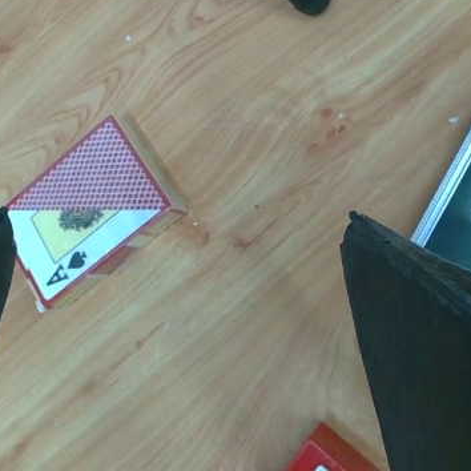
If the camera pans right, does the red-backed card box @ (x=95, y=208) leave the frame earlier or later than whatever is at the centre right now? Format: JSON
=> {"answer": "earlier"}
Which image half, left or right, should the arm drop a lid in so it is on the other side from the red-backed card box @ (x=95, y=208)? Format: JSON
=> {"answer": "right"}
